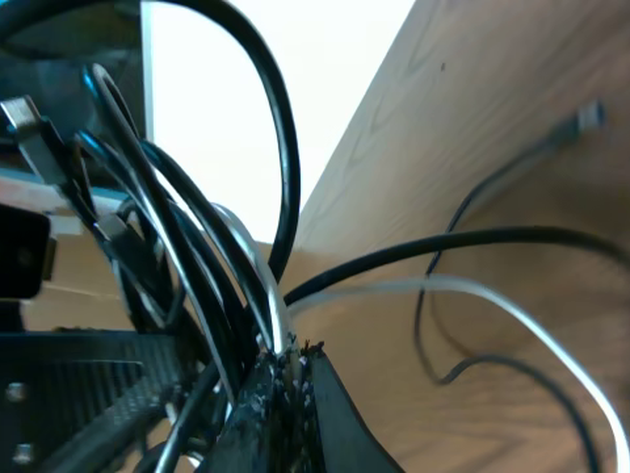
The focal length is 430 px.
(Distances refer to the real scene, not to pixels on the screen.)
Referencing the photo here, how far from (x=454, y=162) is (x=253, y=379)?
0.351 m

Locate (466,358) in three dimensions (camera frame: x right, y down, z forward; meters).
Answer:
(0.112, 0.090, 0.326)

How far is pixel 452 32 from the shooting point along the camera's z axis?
0.450 metres

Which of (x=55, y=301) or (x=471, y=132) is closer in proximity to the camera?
(x=471, y=132)

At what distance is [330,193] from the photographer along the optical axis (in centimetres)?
80.3

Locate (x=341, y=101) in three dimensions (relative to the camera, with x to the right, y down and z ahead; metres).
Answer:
(0.045, -0.231, 0.735)

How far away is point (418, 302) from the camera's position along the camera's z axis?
412mm

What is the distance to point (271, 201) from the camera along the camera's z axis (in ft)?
3.309

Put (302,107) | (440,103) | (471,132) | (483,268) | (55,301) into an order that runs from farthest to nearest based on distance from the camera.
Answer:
(55,301)
(302,107)
(440,103)
(471,132)
(483,268)

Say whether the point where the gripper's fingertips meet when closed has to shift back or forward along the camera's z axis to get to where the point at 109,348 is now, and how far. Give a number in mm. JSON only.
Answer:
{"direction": "forward", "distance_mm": 51}

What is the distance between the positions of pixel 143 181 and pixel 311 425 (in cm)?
7.0

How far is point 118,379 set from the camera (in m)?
0.142

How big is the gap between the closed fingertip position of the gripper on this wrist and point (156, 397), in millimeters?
69

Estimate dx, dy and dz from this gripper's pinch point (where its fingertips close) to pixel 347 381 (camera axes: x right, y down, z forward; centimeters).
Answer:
(4.8, 14.8, 44.6)

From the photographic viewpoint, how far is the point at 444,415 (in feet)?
1.113

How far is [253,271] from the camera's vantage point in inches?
4.15

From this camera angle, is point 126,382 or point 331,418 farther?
point 126,382

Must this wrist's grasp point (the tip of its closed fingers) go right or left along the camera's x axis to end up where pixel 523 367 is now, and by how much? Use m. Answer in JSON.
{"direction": "right", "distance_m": 0.136}

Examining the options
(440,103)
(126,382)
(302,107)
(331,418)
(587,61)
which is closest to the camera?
(331,418)

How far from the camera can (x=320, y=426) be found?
0.215 ft

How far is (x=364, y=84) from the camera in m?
0.702

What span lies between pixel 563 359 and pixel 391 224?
27.6 centimetres

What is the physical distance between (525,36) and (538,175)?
0.391 feet

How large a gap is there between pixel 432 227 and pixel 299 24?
0.387 meters

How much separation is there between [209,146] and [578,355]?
0.755 meters

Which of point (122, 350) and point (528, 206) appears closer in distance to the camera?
point (122, 350)

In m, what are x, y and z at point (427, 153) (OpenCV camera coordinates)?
(0.115, -0.087, 0.453)
